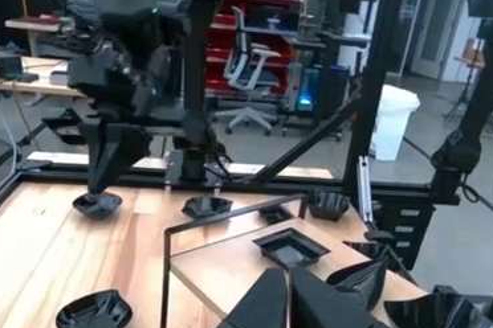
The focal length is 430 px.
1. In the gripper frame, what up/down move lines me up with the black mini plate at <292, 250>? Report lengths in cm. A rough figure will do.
14 cm down.
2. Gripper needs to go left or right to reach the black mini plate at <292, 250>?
Right.
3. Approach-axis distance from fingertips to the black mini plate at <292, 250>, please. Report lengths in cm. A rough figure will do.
Roughly 33 cm.
